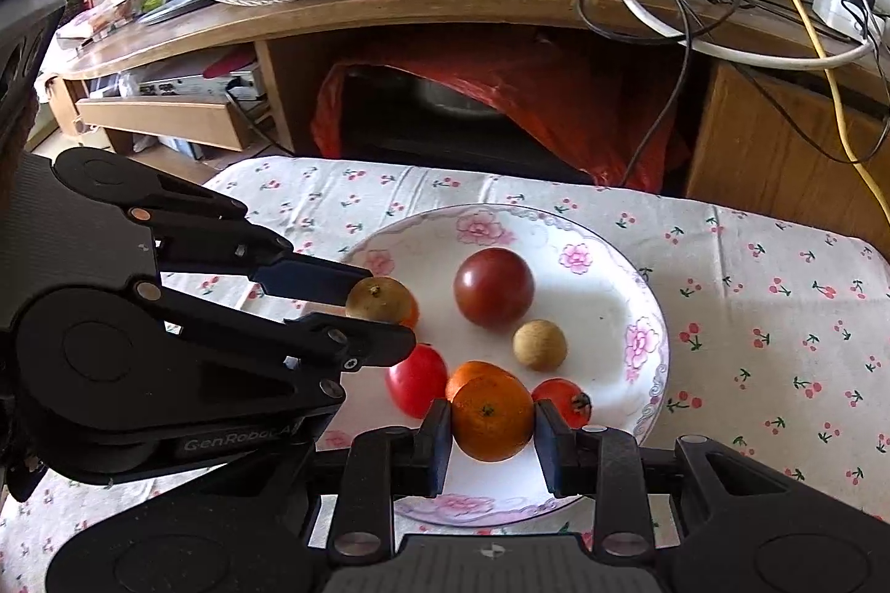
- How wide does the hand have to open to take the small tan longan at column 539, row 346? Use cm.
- 2.6 centimeters.
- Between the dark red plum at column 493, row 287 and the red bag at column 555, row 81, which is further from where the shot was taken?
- The red bag.
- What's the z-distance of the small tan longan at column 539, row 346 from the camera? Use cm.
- 21.4 centimeters.
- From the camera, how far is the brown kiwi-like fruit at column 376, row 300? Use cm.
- 17.6 centimeters.
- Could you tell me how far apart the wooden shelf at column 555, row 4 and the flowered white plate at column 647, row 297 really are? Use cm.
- 19.5 centimeters.
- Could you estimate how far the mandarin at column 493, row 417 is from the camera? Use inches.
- 5.4 inches.
